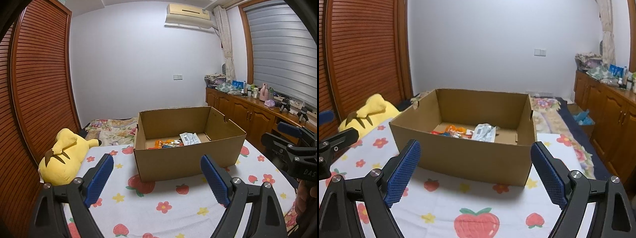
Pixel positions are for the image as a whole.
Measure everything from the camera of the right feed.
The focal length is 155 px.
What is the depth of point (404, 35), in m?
1.996
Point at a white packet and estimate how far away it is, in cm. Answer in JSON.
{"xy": [485, 132], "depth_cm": 41.9}
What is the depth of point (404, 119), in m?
0.354
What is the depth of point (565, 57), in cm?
185.1
